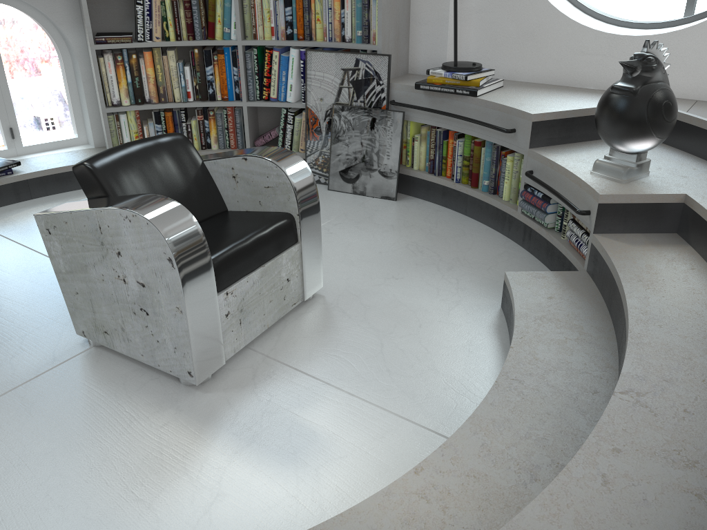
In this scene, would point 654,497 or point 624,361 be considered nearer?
point 654,497

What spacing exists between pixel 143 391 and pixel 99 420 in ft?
0.59

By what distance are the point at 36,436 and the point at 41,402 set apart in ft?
0.58

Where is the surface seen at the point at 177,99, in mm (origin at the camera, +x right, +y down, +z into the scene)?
(-1176, -980, 4081)

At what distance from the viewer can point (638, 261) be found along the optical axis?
2.29 meters

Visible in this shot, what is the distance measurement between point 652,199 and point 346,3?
2.19m

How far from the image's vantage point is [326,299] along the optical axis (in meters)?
2.74

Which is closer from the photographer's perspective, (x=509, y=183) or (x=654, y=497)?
(x=654, y=497)

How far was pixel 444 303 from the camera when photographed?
2.70m

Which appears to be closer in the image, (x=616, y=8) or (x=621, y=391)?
(x=621, y=391)

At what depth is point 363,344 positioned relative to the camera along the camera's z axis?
2424mm

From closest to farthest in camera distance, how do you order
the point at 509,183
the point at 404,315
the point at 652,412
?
the point at 652,412
the point at 404,315
the point at 509,183

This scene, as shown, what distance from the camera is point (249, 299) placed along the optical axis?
231 cm

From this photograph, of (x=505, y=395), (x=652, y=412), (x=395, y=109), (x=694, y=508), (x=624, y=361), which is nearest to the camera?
(x=694, y=508)

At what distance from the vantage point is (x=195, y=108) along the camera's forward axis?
440 cm

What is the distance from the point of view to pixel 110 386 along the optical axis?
7.21ft

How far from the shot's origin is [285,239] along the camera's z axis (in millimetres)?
2462

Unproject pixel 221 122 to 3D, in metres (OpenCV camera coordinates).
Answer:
(-0.90, -0.85, 4.20)

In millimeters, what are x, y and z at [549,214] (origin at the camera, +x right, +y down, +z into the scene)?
(946, -157, 2957)

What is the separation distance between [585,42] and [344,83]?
142 centimetres

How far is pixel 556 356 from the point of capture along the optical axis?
2049 millimetres

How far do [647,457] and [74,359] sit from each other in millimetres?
1982

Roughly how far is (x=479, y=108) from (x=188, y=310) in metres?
2.02
